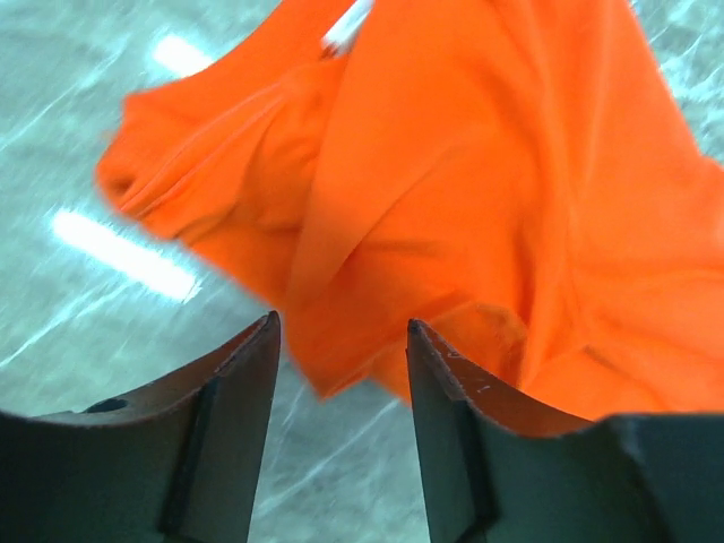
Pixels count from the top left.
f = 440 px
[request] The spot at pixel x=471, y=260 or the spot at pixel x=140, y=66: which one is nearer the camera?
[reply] The spot at pixel x=140, y=66.
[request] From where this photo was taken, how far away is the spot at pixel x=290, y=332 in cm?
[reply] Approximately 20.1 centimeters.
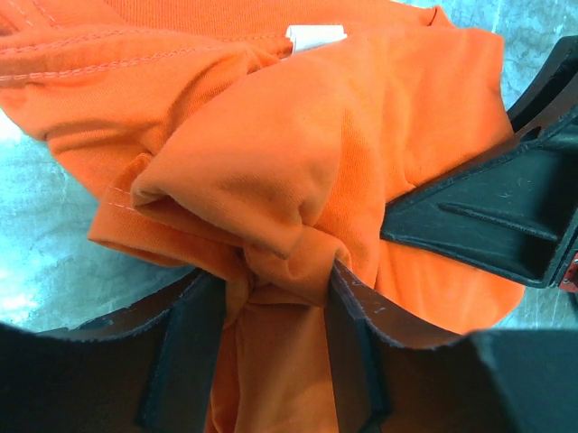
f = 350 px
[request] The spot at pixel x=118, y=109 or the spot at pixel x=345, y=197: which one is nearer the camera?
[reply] The spot at pixel x=118, y=109.
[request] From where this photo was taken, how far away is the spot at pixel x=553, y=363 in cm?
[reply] Approximately 3.1 centimeters.
